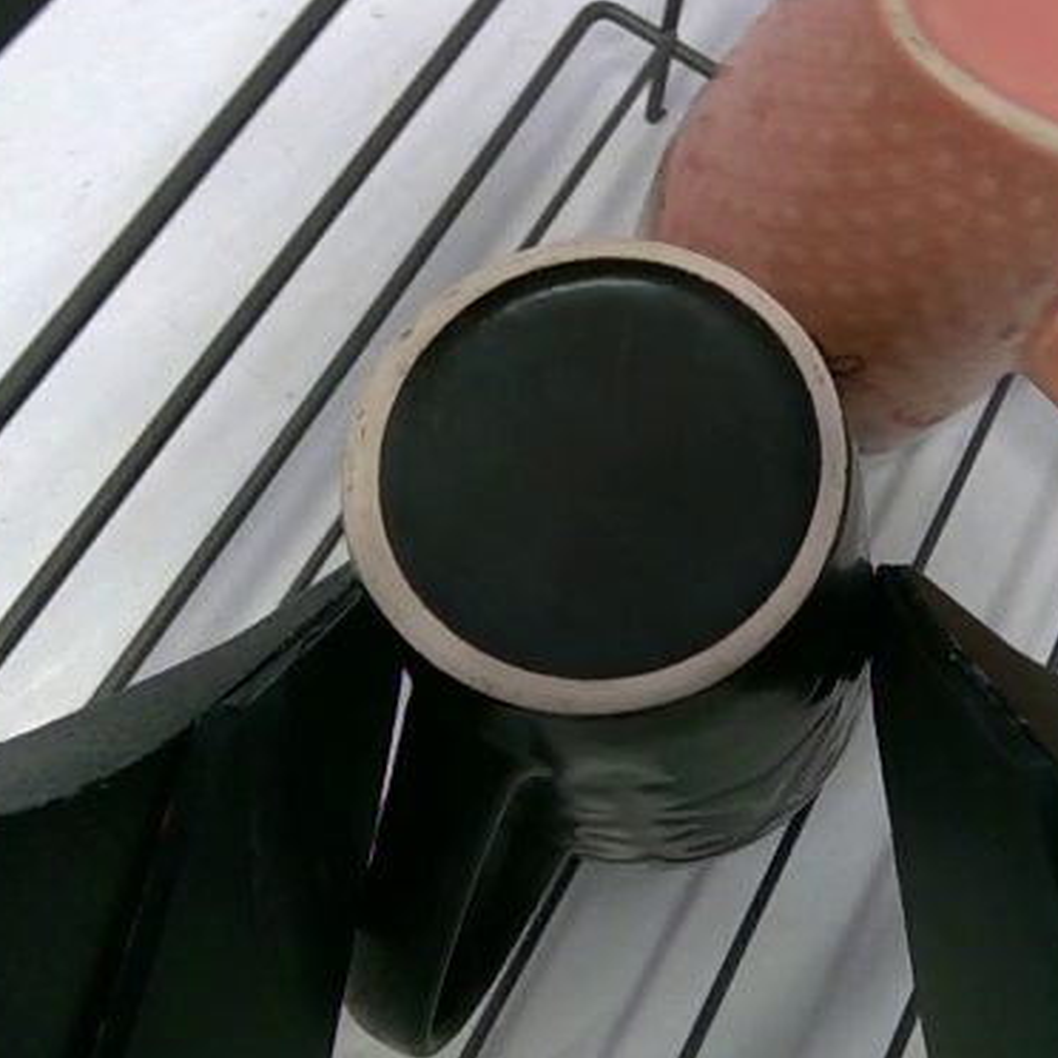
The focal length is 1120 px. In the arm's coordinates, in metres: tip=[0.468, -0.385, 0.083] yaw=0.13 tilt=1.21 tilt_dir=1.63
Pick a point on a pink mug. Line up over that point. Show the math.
Pink mug: at (962, 106)
Where the gripper would land: (639, 586)
Error right in the picture ≈ 0.027 m
Error up in the picture ≈ 0.045 m
Picture right, in the arm's axes = (cos(yaw), sin(yaw)) = (cos(0.13), sin(0.13)) = (0.992, 0.130)
Picture up, in the arm's axes = (-sin(yaw), cos(yaw)) = (-0.130, 0.992)
Move = error right × picture right + error up × picture up = 0.027 × (0.992, 0.130) + 0.045 × (-0.130, 0.992) = (0.021, 0.048) m
Target = tip + move = (0.468, -0.385) + (0.021, 0.048) = (0.489, -0.337) m
Distance to move = √(0.021² + 0.048²) = 0.052 m
Lined up before moving (within 0.02 m)? 0.052 ≥ 0.02, so no
